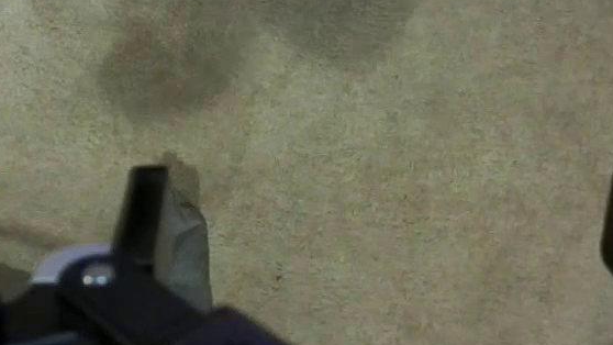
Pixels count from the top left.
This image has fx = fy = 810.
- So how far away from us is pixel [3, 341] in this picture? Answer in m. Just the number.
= 0.11
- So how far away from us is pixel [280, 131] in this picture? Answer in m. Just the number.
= 1.29
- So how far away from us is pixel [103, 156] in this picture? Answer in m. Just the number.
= 1.22
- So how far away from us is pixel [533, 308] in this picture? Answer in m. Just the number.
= 1.53
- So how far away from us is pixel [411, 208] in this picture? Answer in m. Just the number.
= 1.40
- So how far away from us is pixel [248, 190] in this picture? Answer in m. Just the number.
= 1.31
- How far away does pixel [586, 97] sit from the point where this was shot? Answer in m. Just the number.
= 1.41
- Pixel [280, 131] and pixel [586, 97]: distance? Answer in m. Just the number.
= 0.54
